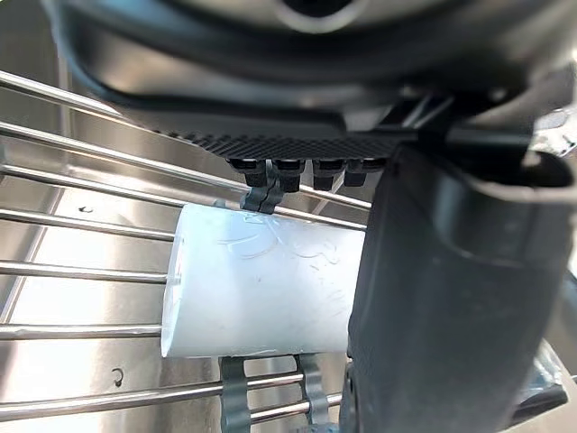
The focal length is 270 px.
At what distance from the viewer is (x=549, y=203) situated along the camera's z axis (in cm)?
3.9

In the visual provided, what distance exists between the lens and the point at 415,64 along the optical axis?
4.1 centimetres

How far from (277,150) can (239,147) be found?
0.033ft

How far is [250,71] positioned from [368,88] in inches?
0.76

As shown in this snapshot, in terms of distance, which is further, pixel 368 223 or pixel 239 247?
pixel 239 247

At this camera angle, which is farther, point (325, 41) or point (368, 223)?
point (368, 223)

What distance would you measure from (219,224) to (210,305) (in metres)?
0.04

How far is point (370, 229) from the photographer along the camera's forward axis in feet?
0.20

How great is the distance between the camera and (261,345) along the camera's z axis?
0.12 metres

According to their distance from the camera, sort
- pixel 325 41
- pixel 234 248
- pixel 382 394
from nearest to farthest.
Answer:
pixel 325 41 < pixel 382 394 < pixel 234 248

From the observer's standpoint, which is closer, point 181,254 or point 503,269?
point 503,269

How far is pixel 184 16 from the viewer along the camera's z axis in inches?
1.44

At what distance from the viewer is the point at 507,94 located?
45 millimetres

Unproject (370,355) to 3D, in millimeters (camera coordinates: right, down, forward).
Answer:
(16, 29, 64)

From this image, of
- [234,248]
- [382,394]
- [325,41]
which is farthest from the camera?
[234,248]

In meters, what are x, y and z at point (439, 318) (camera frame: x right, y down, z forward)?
(0.025, 0.016, 0.049)

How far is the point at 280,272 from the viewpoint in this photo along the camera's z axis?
0.12m

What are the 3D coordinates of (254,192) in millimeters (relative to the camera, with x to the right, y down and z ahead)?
(-28, -23, 160)

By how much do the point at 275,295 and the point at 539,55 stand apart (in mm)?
106

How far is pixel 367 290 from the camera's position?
0.06 metres

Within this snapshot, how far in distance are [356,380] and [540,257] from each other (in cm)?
5.0

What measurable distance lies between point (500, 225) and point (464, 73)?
0.02 m

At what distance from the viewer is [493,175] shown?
42 mm
